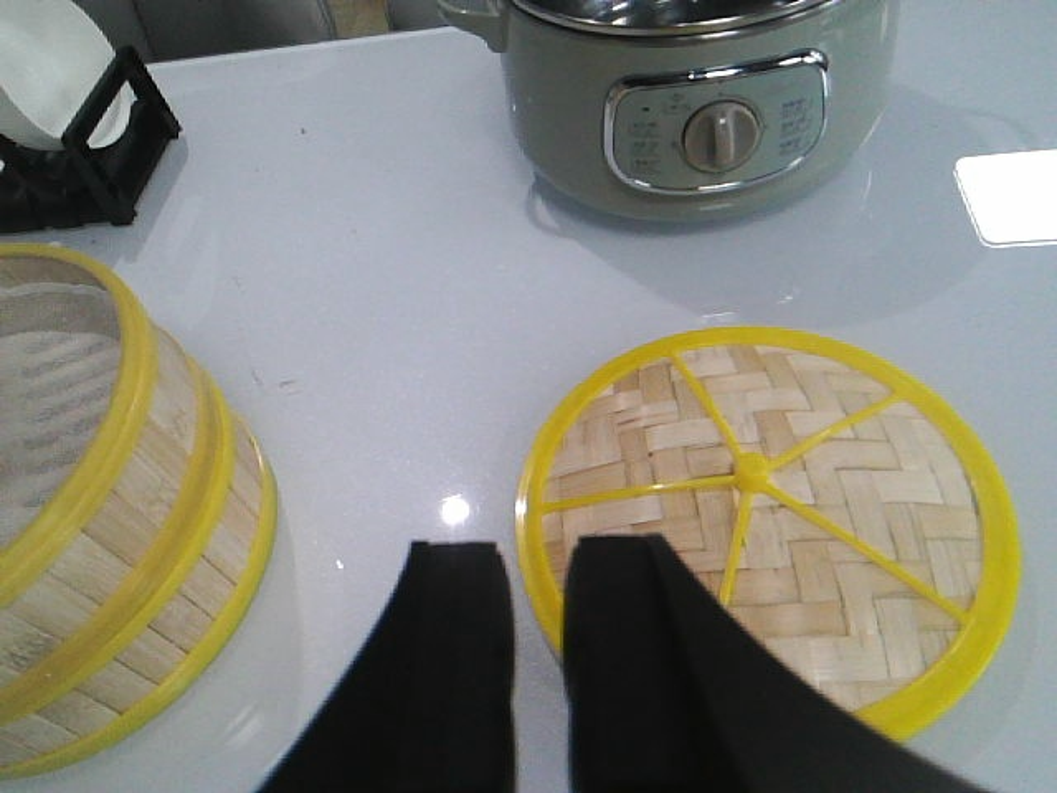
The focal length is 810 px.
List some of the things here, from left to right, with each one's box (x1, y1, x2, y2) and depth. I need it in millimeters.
- bamboo steamer basket: [0, 245, 276, 778]; 333 mm
- white plate: [0, 0, 132, 150]; 612 mm
- black dish rack: [0, 46, 180, 233]; 616 mm
- round woven bamboo lid: [517, 329, 1019, 738]; 354 mm

